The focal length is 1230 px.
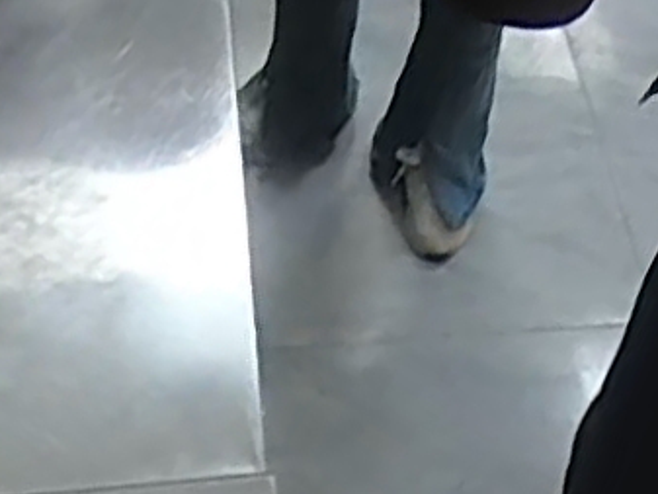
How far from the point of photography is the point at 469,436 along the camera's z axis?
165.9 cm

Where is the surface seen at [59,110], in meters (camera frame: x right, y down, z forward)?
(-0.198, -0.101, 0.905)

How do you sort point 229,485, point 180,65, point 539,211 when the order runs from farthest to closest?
point 539,211 > point 180,65 > point 229,485

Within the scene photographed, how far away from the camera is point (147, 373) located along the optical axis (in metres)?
0.764

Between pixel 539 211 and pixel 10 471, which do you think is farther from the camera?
pixel 539 211

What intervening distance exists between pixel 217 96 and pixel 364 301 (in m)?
0.974

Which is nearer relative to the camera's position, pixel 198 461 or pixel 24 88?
pixel 198 461

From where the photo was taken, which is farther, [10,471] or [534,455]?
[534,455]

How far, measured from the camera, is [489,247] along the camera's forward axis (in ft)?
5.925

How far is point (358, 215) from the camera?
1843mm

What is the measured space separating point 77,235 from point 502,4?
28.52 inches

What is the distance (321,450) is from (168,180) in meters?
0.845

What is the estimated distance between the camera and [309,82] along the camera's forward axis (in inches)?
68.19

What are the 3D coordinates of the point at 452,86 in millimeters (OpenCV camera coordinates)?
(177, -231, 1752)

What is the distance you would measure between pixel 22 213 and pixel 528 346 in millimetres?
1066

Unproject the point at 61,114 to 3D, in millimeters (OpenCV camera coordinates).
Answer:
(-196, -98, 904)

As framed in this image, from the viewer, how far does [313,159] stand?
6.115ft

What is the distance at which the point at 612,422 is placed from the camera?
1.272 m

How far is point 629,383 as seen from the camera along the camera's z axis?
123.5 centimetres

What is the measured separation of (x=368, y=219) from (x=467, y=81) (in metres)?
0.266

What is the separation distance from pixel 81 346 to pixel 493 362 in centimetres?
103.8

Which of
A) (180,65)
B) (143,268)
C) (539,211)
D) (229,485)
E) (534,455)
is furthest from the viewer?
(539,211)

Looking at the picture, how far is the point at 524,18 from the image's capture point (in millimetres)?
1389
